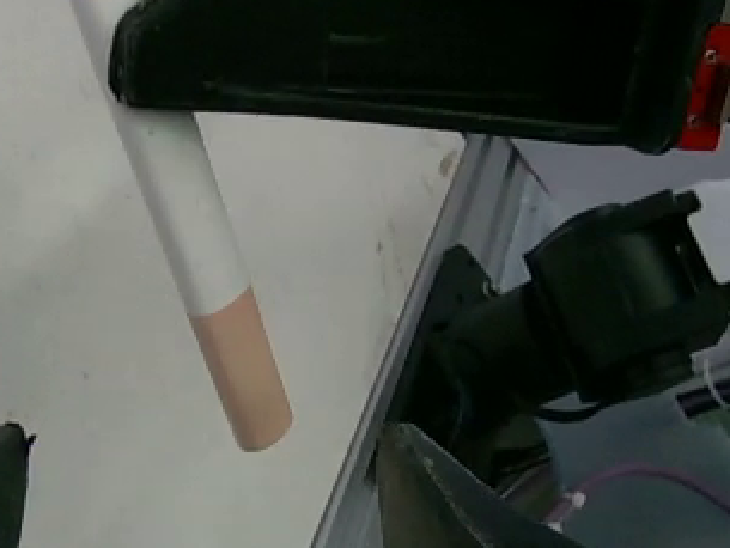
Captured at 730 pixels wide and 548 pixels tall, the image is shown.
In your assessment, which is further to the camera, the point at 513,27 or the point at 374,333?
the point at 374,333

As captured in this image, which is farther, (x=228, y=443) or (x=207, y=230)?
(x=228, y=443)

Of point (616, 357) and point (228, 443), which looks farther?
point (616, 357)

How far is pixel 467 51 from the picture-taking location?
5.92 inches

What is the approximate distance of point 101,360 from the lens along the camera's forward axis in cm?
34.1

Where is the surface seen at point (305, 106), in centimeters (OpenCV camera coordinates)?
(-0.9, -2.6, 14.5)

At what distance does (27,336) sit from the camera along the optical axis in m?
0.319

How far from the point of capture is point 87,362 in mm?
335

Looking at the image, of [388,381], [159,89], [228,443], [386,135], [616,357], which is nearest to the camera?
[159,89]

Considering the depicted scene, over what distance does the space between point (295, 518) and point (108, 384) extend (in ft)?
0.335

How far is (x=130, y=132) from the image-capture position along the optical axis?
5.66 inches

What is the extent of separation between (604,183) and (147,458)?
0.531m

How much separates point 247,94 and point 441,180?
1.683 ft

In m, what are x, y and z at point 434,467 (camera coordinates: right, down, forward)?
(0.009, 0.025, 0.121)

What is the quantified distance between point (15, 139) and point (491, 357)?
0.841 ft

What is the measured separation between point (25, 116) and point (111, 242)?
0.202ft

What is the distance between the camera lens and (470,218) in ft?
2.125

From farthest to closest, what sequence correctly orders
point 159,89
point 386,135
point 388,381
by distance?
point 386,135
point 388,381
point 159,89

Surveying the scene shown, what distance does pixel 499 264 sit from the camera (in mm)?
650

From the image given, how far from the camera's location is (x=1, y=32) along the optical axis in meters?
0.373

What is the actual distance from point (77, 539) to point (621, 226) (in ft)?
0.908

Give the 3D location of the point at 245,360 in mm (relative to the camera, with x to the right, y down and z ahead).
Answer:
(-21, 15, 163)

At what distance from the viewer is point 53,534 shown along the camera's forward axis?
293 millimetres
